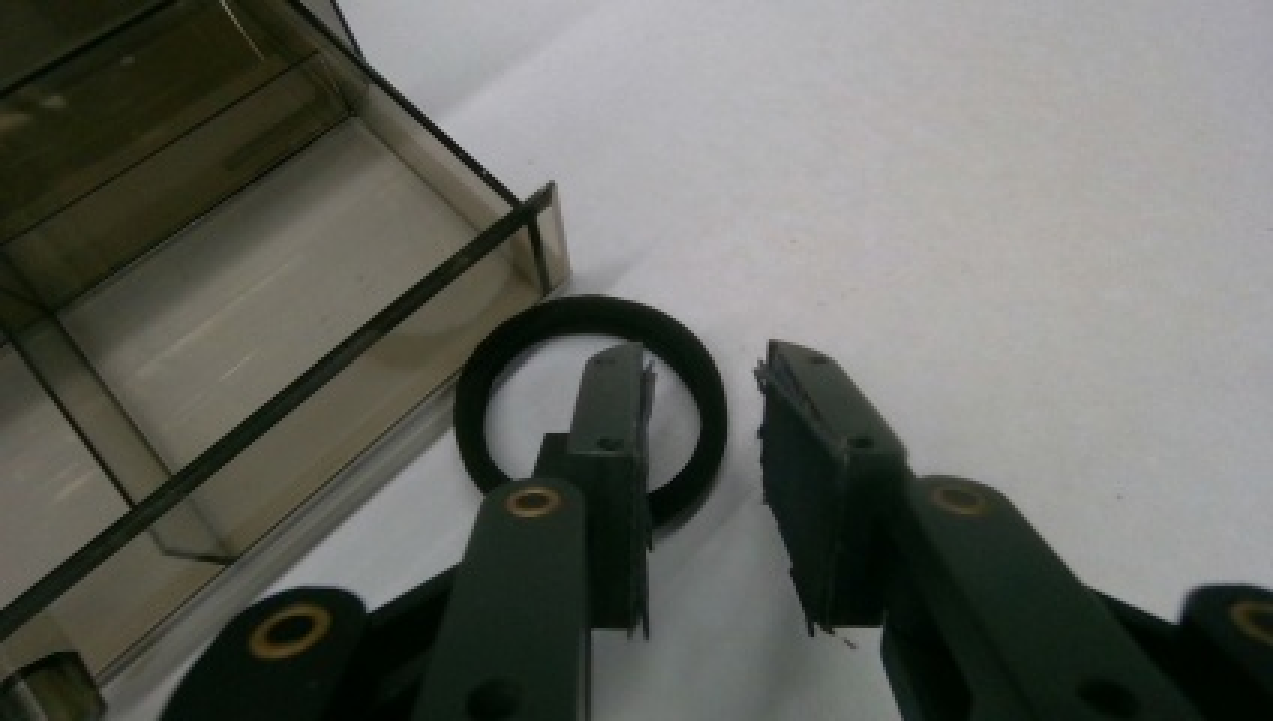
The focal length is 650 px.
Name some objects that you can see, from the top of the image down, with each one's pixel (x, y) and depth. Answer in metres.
- transparent plastic box: [235, 262]; 0.133 m
- black rubber ring: [665, 337]; 0.125 m

